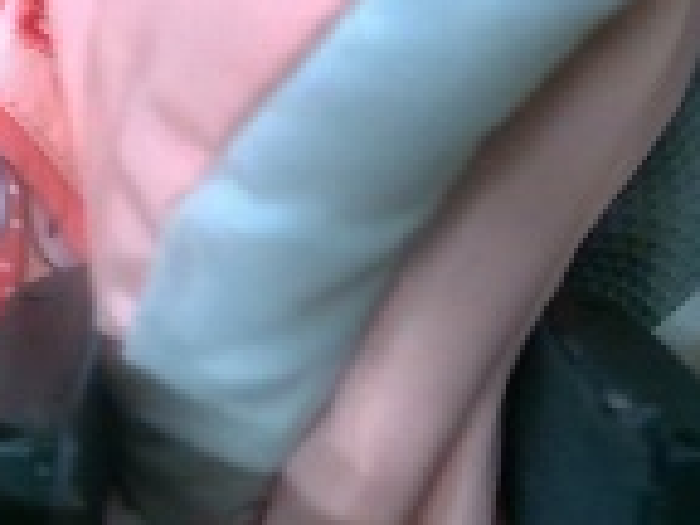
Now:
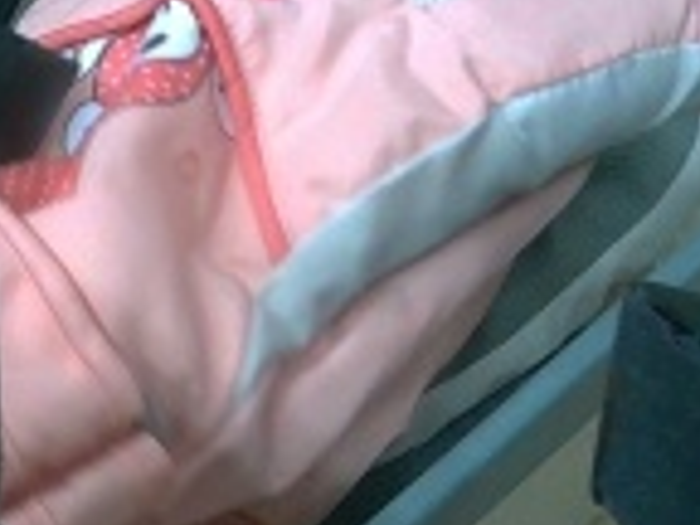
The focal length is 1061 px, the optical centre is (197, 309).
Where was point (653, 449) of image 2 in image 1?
on the gripper
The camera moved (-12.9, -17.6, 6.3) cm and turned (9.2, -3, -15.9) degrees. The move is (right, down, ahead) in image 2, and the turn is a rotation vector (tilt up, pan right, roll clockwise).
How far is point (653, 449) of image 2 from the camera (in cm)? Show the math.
Same point in image 1: it moves with the camera, so can't triangulate
Depth ≈ 9.1 cm
